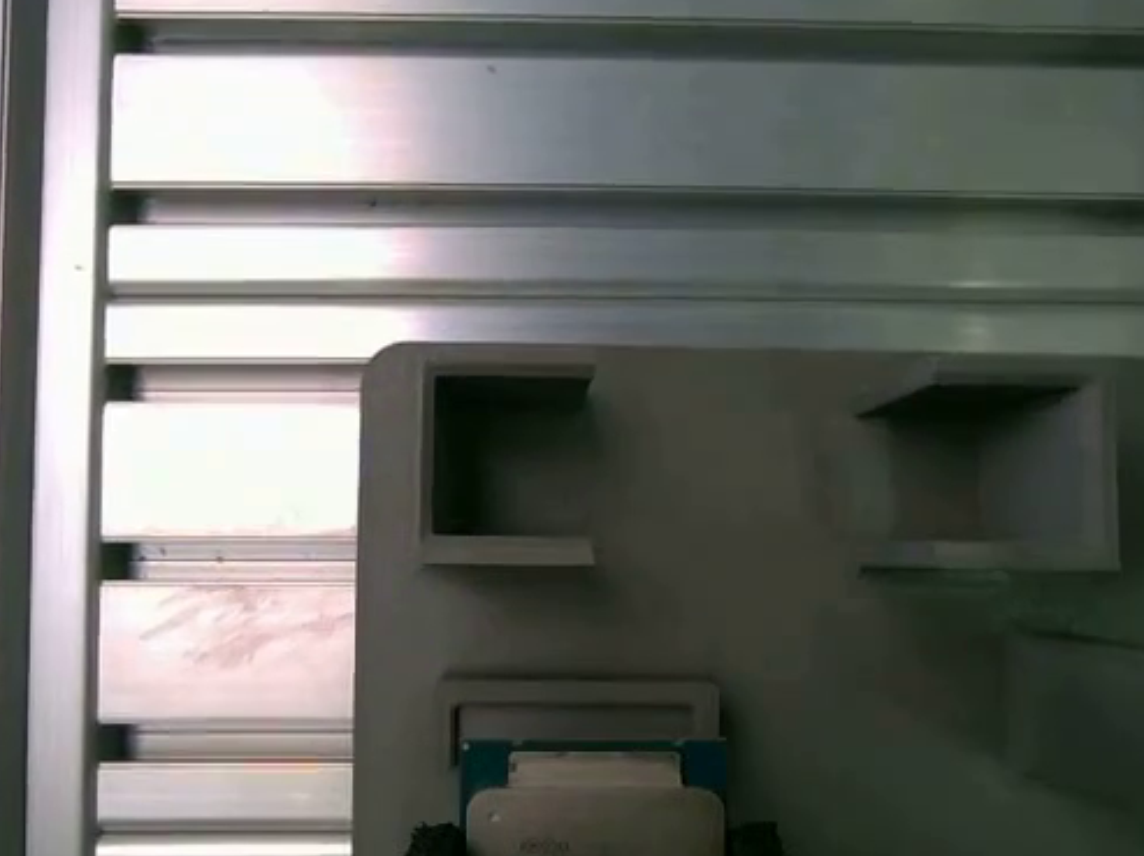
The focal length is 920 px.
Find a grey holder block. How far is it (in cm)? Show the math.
Pixel: (987, 462)
Edges: (859, 465), (1114, 465)
Apparent span = 1114 - 859 = 255 px
Actual span ~ 5.0 cm
Distance from the camera = focal length * actual span / apparent span = 920 * 5.0 / 255 = 18.0 cm
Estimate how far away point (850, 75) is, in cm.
21.1
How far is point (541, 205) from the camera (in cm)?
20.9
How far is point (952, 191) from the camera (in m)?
0.210
